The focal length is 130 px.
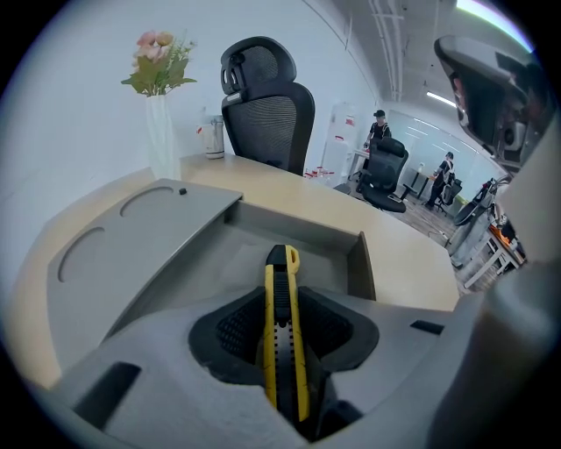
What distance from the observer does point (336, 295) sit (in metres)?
0.08

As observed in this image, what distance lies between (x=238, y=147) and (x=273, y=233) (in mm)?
599

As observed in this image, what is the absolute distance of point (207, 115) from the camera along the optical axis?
38.3cm

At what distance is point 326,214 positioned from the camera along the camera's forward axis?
233 mm

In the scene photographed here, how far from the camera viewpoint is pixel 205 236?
5.77 inches

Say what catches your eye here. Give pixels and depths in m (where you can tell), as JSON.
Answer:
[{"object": "vase", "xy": [160, 131]}, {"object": "utility knife", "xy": [281, 333], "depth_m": 0.078}]

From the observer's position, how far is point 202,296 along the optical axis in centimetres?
10.0

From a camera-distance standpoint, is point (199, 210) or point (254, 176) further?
point (254, 176)

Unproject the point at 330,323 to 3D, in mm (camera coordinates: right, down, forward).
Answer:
(28, 56, 60)

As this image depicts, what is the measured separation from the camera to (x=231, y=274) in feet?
0.40

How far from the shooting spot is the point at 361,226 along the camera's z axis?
0.700ft

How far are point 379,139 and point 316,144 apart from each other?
701 millimetres

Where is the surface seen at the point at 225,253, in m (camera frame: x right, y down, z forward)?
(-0.060, 0.035, 0.139)

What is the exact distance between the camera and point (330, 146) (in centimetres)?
143.7

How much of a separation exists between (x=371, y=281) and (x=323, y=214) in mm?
159

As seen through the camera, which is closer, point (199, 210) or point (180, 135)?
point (199, 210)

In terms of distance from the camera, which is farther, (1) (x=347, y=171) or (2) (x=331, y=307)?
(1) (x=347, y=171)

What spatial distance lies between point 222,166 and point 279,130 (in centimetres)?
22.8
